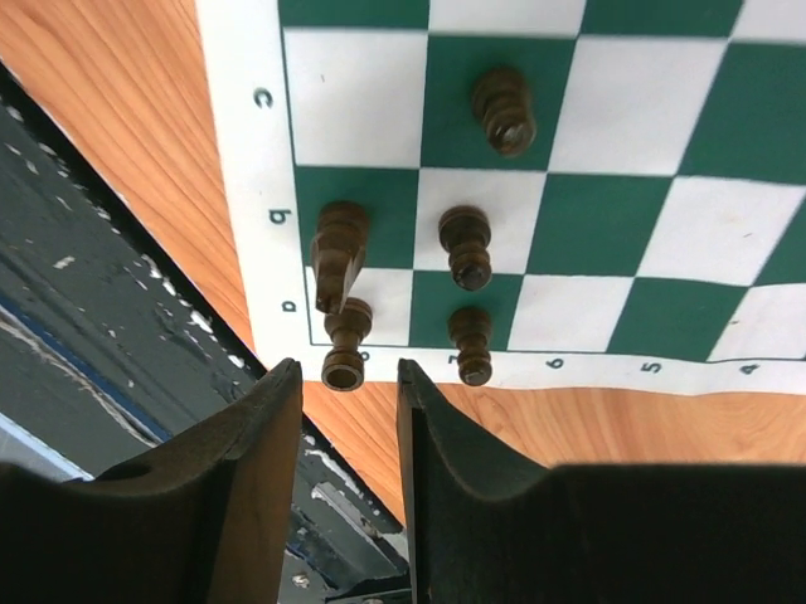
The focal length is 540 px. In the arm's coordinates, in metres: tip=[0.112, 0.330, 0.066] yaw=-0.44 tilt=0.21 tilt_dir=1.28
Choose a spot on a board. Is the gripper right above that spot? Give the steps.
Board: pixel (695, 208)
Spot straight below the gripper: (357, 275)
Gap right in the image ≈ 0.101 m
Gap up in the image ≈ 0.029 m
Image right, in the arm's axes = (cos(yaw), sin(yaw)) = (cos(-0.44), sin(-0.44)) = (0.905, -0.426)
Image up, in the arm's axes = (-sin(yaw), cos(yaw)) = (0.426, 0.905)
Move = gap right * image right + gap up * image up = 0.101 * (0.905, -0.426) + 0.029 * (0.426, 0.905) = (0.104, -0.017) m
Goal = tip + move = (0.112, 0.330) + (0.104, -0.017) = (0.216, 0.313) m
Distance to move = sqrt(0.104^2 + (-0.017)^2) = 0.105 m
Lined up (within 0.02 m)? 0.105 >= 0.02, so no
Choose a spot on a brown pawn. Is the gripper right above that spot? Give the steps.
Brown pawn: pixel (462, 225)
Spot straight below the gripper: (357, 275)
Gap right in the image ≈ 0.031 m
Gap up in the image ≈ 0.025 m
Image right, in the arm's axes = (cos(yaw), sin(yaw)) = (cos(-0.44), sin(-0.44)) = (0.905, -0.426)
Image up, in the arm's axes = (-sin(yaw), cos(yaw)) = (0.426, 0.905)
Move = gap right * image right + gap up * image up = 0.031 * (0.905, -0.426) + 0.025 * (0.426, 0.905) = (0.039, 0.009) m
Goal = tip + move = (0.112, 0.330) + (0.039, 0.009) = (0.151, 0.339) m
Distance to move = sqrt(0.039^2 + 0.009^2) = 0.040 m
Lined up (within 0.02 m)? 0.040 >= 0.02, so no
